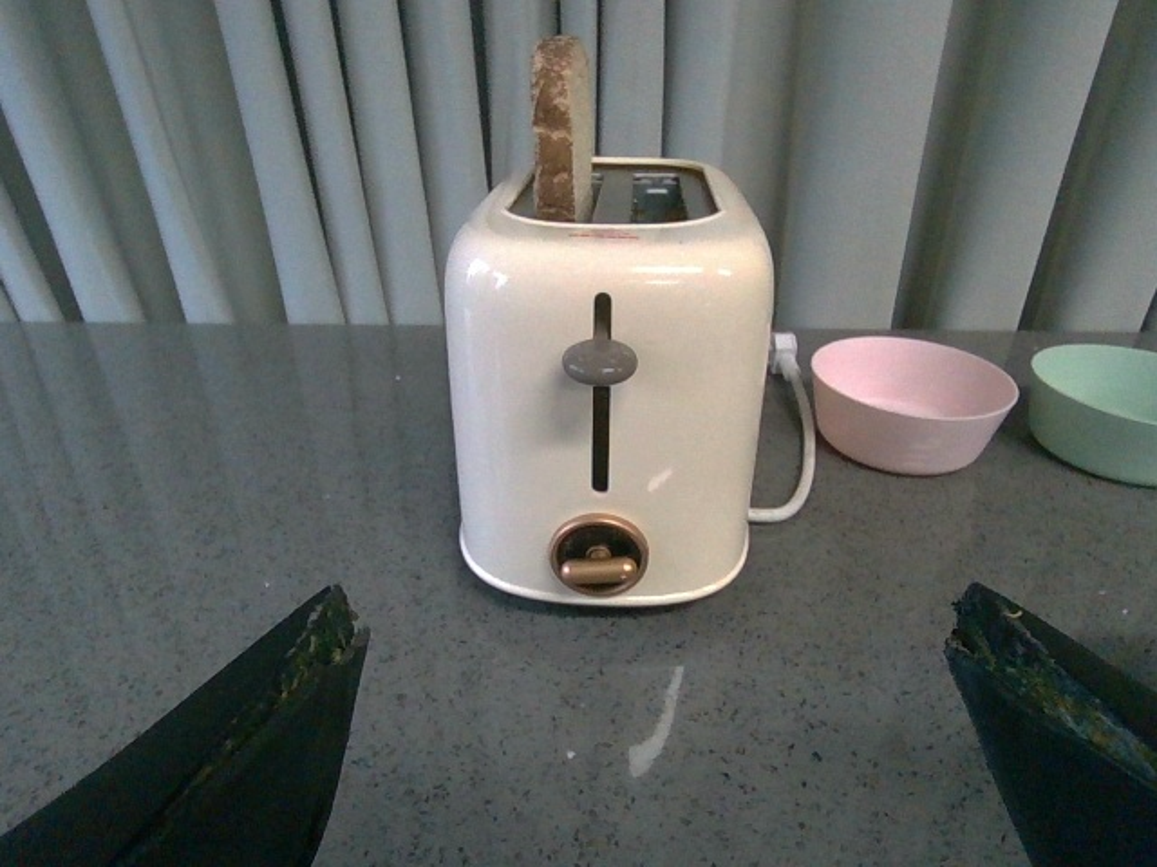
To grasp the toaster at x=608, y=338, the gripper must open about 11.6 centimeters.
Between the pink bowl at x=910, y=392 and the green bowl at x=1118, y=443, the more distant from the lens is the pink bowl.
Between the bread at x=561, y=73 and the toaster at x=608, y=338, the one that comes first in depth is the toaster.
